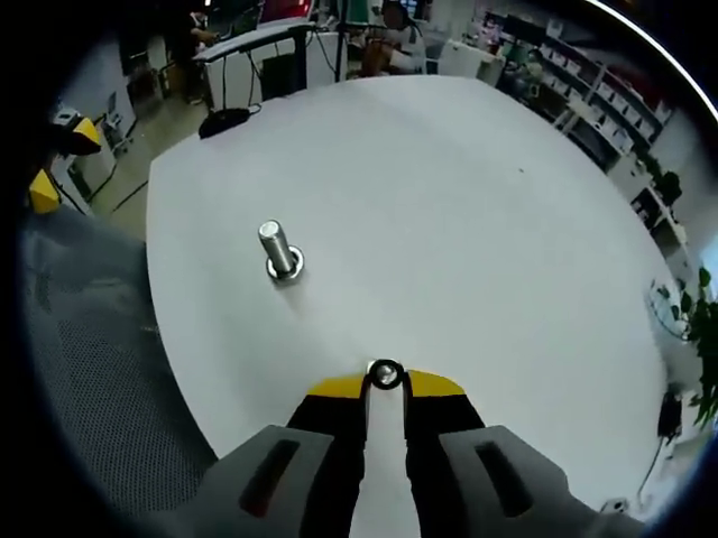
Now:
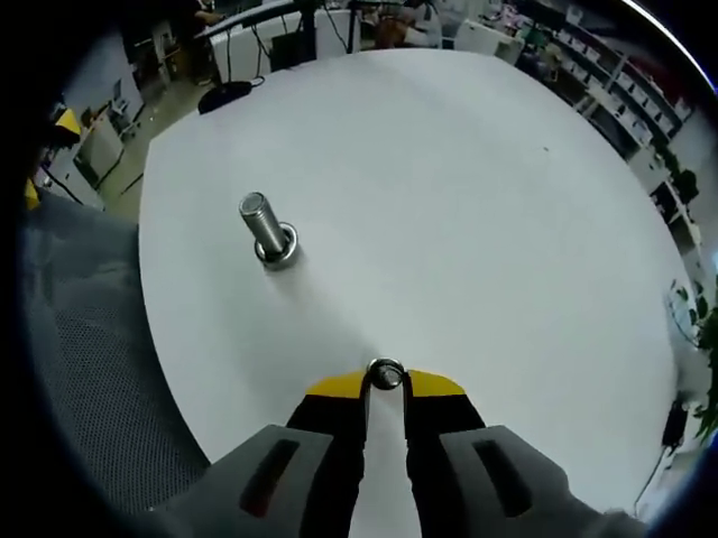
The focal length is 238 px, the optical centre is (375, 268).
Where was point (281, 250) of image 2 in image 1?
[289, 270]
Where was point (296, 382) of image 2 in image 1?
[301, 384]
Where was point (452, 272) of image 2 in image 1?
[436, 286]
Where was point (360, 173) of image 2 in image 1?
[353, 201]
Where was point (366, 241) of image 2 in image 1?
[360, 261]
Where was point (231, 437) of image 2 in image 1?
[242, 439]
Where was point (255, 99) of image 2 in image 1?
[253, 126]
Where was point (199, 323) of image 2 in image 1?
[210, 334]
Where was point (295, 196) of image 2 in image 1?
[297, 222]
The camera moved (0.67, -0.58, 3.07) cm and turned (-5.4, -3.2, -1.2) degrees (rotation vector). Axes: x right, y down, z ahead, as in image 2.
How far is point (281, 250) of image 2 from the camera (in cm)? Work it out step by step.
Match in image 1: (289, 270)
Lens distortion: small
Corrected for the turn = (289, 270) rotated by (5.4, 3.2, 1.2) degrees = (304, 246)
Parallax in x = 304 − 281 = 23 px
Pixels from centre = 304 − 375 = -71 px
Depth = (focal length × move right − pixels from centre × move ahead) / parallax = (238 × 0.67 − (-71) × 3.07) / 23 = (159.46 − (-217.97)) / 23 = 377.43 / 23 = 16.4 cm
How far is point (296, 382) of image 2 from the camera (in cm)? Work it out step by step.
Match in image 1: (301, 384)
Lens distortion: too large to triangulate
Depth by eye ≈ 14.9 cm
